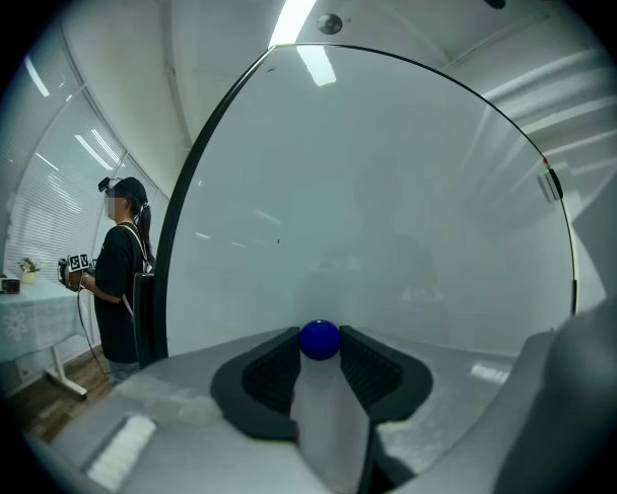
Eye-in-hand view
<question>The surface at [181, 239] and the blue magnet at pixel [320, 339]: distance?</question>
<answer>I'd say 0.154 m.</answer>
<question>Now find how far the surface at [364, 281] is from the surface at [349, 299].</question>
<answer>Somewhere around 0.019 m.</answer>
<question>How far off is the surface at [333, 341] from the surface at [401, 270]?</question>
<answer>My estimate is 0.078 m.</answer>
<question>In this picture, how far from the camera is the blue magnet at pixel [320, 339]?</question>
<answer>It's about 0.095 m away.</answer>
<question>I want to know how far the surface at [181, 239] is from the camera.</question>
<answer>That's 0.127 m.</answer>
<question>Find the real distance, not the image one, between the surface at [434, 133] and the surface at [441, 342].</question>
<answer>Somewhere around 0.253 m.</answer>
